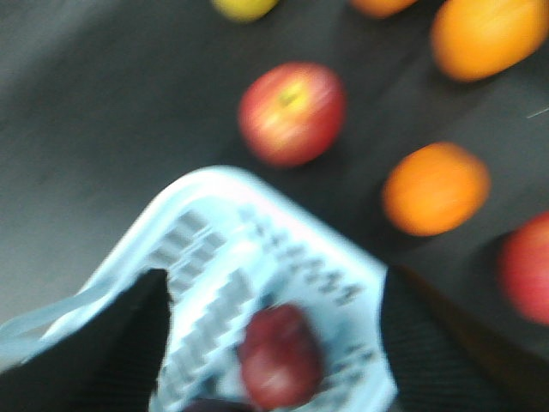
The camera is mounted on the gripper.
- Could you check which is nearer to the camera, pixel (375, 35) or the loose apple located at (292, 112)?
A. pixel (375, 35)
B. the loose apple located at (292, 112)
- B.
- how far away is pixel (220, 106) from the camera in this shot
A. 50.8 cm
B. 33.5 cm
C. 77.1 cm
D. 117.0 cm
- A.
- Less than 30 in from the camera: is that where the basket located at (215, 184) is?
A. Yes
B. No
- A.
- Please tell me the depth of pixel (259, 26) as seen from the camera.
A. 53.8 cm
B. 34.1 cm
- A.
